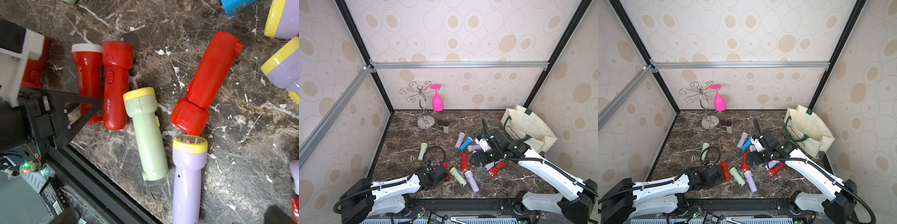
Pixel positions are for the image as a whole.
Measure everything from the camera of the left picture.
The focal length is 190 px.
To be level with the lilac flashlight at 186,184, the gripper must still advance 4.5 inches.
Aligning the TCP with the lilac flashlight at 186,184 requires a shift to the right.
